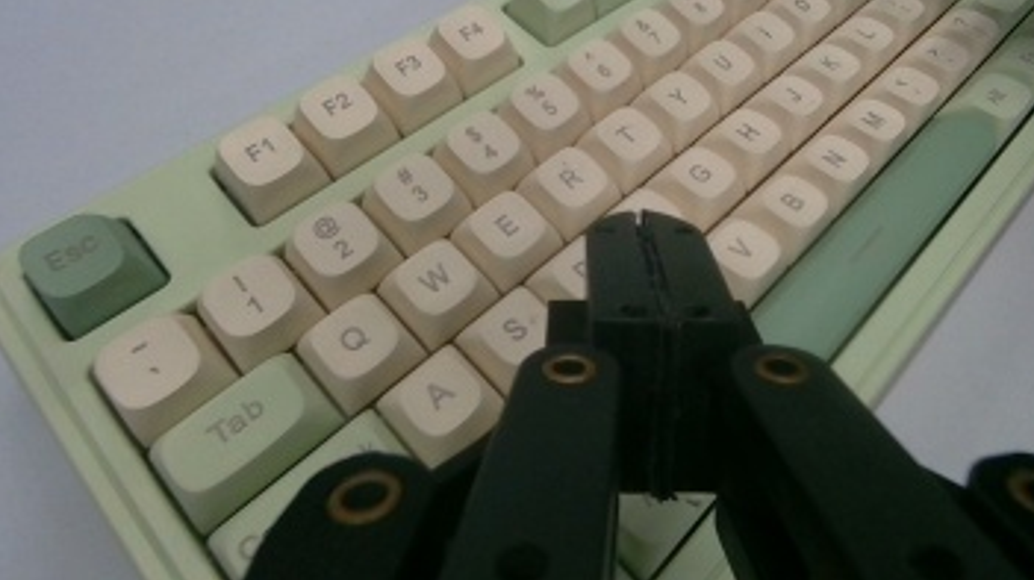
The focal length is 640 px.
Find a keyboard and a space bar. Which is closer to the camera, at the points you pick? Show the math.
Keyboard: pixel (767, 72), depth ≈ 17.4 cm
Space bar: pixel (811, 310), depth ≈ 13.2 cm
Comparison: 13.2 < 17.4
Closer: space bar
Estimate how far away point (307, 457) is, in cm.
11.2
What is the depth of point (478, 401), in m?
0.12
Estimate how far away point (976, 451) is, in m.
0.14
